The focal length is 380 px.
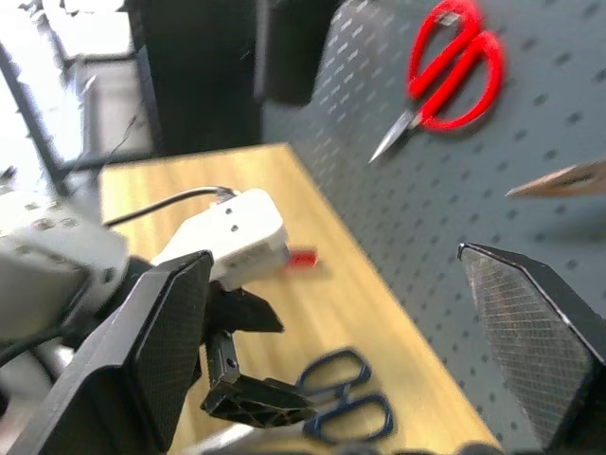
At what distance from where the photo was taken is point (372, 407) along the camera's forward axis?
12.62 inches

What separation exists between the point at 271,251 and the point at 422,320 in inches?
9.26

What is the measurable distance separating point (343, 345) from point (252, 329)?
127 millimetres

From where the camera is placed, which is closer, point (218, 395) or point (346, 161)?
point (218, 395)

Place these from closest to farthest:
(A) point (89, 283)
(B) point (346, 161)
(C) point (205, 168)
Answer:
(A) point (89, 283)
(B) point (346, 161)
(C) point (205, 168)

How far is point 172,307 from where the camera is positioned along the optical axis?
0.077 meters

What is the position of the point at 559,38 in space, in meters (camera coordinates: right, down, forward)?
(0.145, -0.105, 0.206)

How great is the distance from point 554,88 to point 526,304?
0.194m

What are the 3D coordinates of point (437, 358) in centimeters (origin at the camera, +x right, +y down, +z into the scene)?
(13.4, 12.6, 35.6)

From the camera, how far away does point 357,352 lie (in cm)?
35.3

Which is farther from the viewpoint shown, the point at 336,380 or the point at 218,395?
the point at 336,380

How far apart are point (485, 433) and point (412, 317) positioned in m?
0.116

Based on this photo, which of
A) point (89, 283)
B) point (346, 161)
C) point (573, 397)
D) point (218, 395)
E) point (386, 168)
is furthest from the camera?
point (346, 161)

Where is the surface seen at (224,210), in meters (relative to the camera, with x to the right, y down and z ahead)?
(-0.041, -0.009, 0.211)

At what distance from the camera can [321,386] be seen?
33.0 cm

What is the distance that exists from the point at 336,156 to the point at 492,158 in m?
0.228

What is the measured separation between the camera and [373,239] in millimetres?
423

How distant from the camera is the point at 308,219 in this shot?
49.2cm

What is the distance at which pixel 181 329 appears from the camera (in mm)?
81

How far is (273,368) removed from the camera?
1.114 ft

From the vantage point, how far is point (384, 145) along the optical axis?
1.212 feet

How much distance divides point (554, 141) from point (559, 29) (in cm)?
6.1

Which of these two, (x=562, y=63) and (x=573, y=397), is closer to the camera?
(x=573, y=397)
